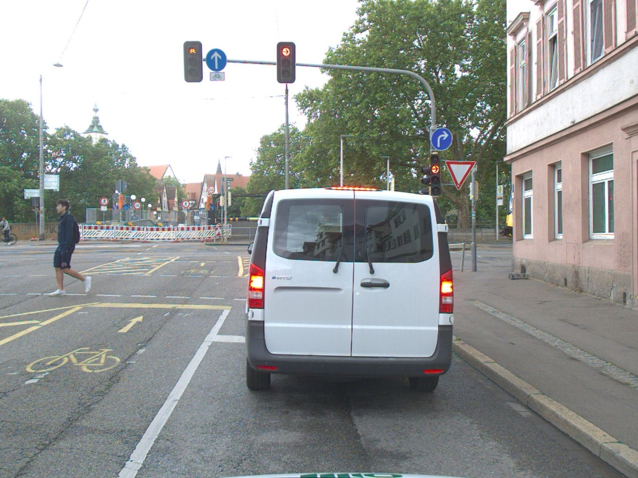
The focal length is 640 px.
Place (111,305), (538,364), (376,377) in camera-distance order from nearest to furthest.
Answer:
(376,377), (538,364), (111,305)

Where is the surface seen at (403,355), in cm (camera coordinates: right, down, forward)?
(72, 94, 549)

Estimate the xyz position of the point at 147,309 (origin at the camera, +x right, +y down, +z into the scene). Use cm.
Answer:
(-307, 120, 1151)

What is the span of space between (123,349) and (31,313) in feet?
11.9

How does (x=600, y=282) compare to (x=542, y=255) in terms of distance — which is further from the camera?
(x=542, y=255)

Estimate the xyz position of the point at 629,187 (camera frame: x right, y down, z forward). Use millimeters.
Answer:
(5722, -897, 11863)

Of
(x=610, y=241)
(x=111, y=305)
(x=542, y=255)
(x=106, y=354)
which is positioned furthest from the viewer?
(x=542, y=255)

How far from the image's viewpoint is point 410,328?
5.44 m

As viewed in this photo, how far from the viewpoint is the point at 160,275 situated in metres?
17.9

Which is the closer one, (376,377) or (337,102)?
(376,377)

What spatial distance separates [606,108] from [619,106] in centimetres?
89

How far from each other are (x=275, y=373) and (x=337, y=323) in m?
0.65

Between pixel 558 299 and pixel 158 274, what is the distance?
35.0 feet

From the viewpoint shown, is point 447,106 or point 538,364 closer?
point 538,364

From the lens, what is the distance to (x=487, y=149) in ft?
170

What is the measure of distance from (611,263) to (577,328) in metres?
3.58

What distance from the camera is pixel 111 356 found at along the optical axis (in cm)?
757

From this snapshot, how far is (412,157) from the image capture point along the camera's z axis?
48.4 m

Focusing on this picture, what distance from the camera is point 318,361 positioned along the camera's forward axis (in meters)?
5.36

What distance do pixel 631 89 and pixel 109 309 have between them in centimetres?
1012

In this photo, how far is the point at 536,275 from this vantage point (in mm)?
17299

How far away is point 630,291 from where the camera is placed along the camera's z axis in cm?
1183

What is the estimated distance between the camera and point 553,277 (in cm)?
1596
